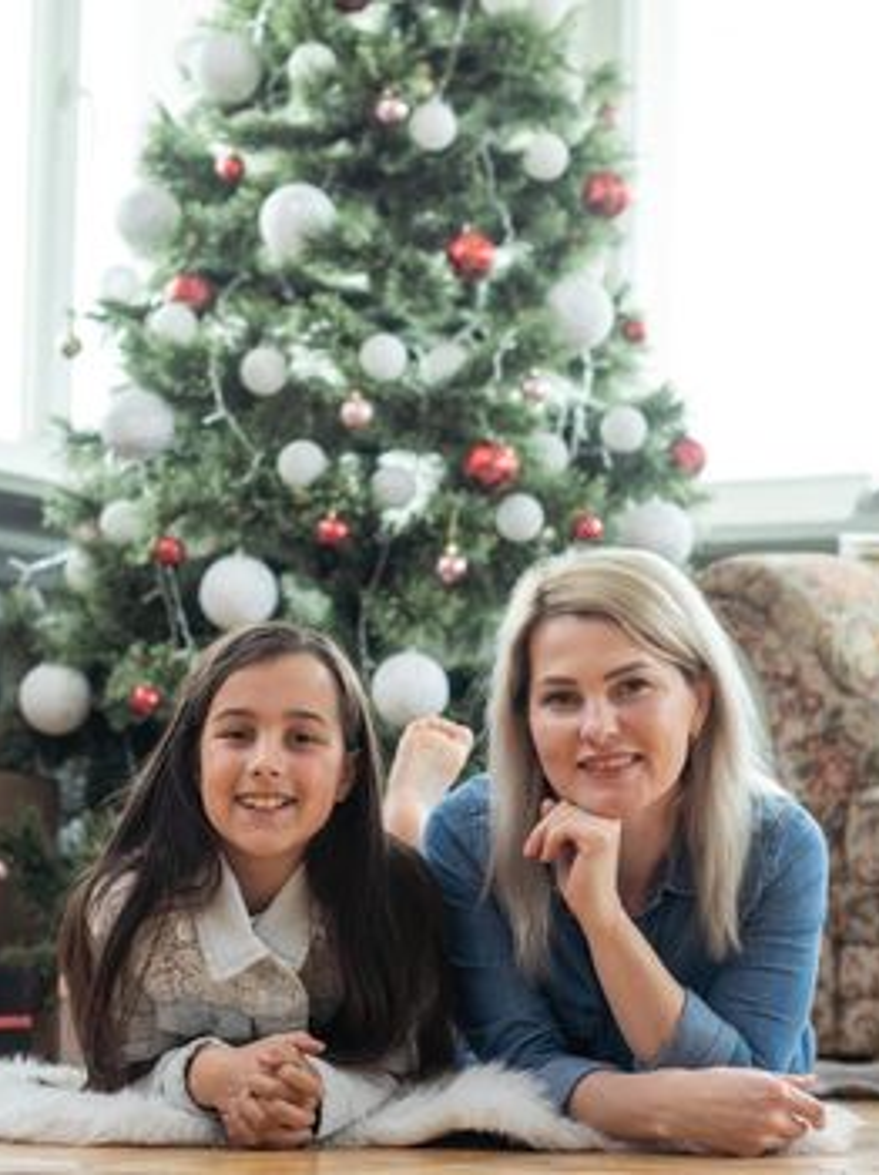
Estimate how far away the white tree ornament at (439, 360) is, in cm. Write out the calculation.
Edge pixels: (420, 381), (463, 346)
True span ≈ 7.9 cm
Span in the image = √((463 - 420)² + (381 - 346)²) = 55 px
Focal length ≈ 2510 px
Depth = focal length × true span / span in the image = 2510 × 7.9 / 55 = 360.5 cm
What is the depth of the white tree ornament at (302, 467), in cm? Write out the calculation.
Edge pixels: (275, 464), (329, 464)
True span ≈ 7.5 cm
Span in the image = 329 - 275 = 54 px
Depth = focal length × true span / span in the image = 2510 × 7.5 / 54 = 348.6 cm
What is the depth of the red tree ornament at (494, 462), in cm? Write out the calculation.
Edge pixels: (463, 464), (520, 464)
True span ≈ 8.0 cm
Span in the image = 520 - 463 = 57 px
Depth = focal length × true span / span in the image = 2510 × 8.0 / 57 = 352.3 cm
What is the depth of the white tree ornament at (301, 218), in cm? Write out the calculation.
Edge pixels: (262, 246), (326, 193)
True span ≈ 11.8 cm
Span in the image = √((326 - 262)² + (246 - 193)²) = 83 px
Depth = focal length × true span / span in the image = 2510 × 11.8 / 83 = 356.8 cm
